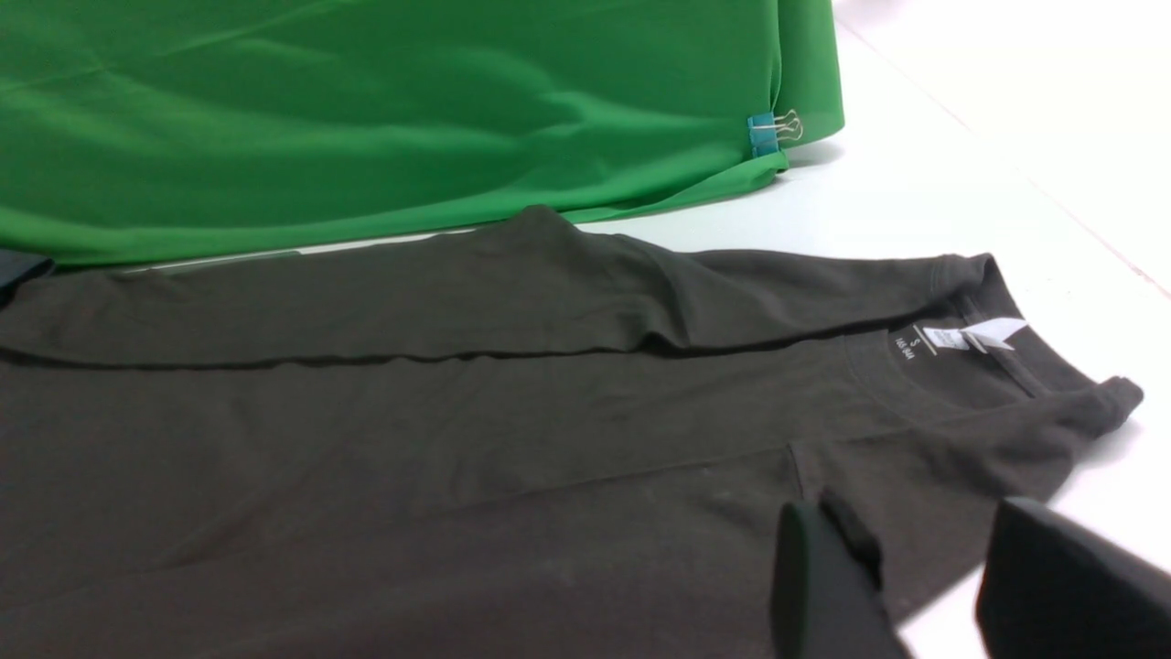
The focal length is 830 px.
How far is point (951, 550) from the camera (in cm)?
30.5
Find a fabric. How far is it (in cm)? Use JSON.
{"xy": [449, 445], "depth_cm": 40.5}
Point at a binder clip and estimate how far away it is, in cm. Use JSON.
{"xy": [774, 129], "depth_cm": 63.8}
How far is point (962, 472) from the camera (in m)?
0.34
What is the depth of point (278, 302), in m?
0.59
